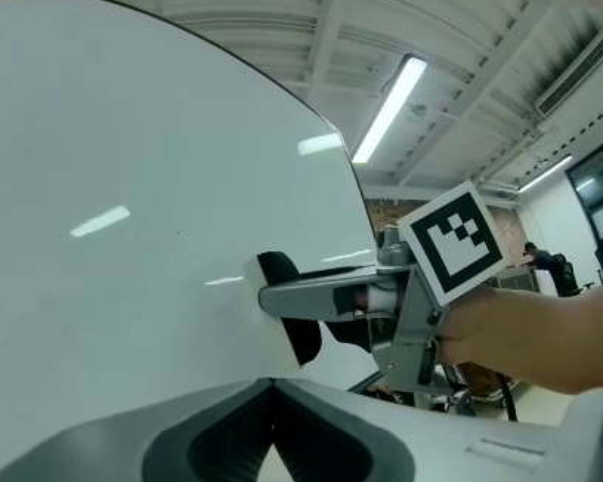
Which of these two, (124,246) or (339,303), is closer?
(339,303)

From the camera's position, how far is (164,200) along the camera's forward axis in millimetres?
255

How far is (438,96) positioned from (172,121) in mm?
3061

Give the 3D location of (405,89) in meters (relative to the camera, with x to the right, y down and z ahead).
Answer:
(0.904, -1.307, 1.714)

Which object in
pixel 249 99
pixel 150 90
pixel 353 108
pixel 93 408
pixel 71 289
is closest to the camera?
pixel 93 408

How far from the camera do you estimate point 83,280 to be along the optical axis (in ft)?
0.500

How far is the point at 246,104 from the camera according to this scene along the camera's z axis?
0.510 m

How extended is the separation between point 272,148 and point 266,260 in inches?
15.43

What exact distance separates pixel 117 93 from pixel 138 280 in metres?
0.303

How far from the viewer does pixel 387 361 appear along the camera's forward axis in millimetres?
163

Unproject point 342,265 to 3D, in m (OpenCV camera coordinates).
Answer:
(0.098, 0.057, 0.532)

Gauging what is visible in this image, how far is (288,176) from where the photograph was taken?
508 mm

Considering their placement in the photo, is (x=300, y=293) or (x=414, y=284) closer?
(x=414, y=284)

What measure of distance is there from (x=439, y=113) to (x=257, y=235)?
317.7cm

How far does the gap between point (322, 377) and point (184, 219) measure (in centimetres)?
33.2

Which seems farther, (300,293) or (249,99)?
(249,99)

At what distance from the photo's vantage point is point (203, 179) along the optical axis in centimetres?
31.7

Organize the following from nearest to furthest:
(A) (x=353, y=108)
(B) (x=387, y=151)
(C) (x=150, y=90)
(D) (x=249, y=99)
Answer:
1. (C) (x=150, y=90)
2. (D) (x=249, y=99)
3. (A) (x=353, y=108)
4. (B) (x=387, y=151)

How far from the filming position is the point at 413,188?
3.847 metres

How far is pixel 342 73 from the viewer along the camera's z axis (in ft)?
6.772

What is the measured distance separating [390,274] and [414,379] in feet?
0.300

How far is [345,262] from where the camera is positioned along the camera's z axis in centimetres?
54.8

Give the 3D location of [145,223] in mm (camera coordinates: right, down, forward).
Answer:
(-179, -25, 224)
